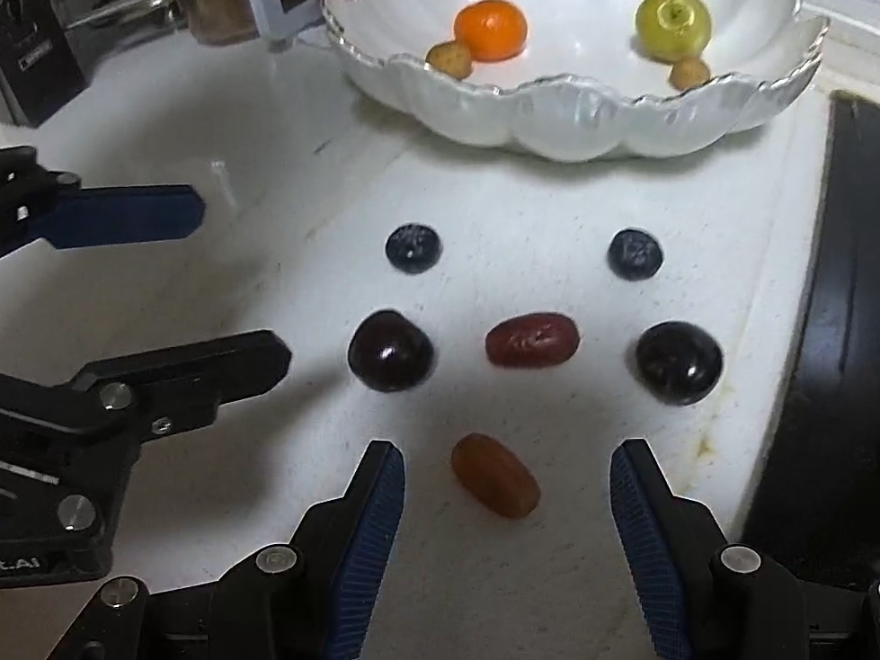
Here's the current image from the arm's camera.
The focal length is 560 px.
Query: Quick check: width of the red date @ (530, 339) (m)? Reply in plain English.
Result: Something like 0.019 m.
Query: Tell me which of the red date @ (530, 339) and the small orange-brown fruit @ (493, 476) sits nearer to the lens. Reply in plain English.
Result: The small orange-brown fruit is closer.
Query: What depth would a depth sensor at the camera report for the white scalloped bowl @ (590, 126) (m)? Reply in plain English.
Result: The depth is 0.202 m.
